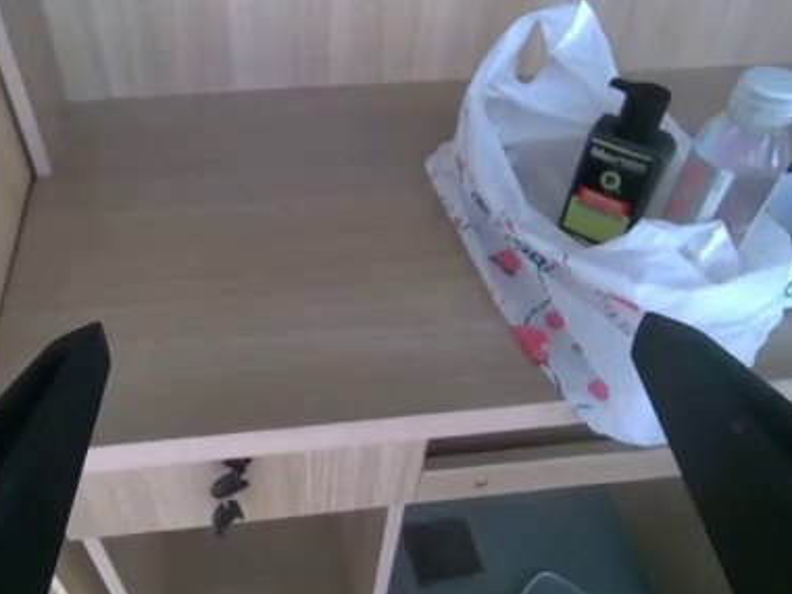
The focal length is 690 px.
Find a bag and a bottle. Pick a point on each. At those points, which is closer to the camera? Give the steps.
Bag: at (576, 292), depth ~ 45.9 cm
Bottle: at (630, 149), depth ~ 52.7 cm
Compare the depths: 45.9 < 52.7
Answer: bag
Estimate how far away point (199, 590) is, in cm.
99.1
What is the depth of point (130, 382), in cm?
49.2
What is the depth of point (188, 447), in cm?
46.5
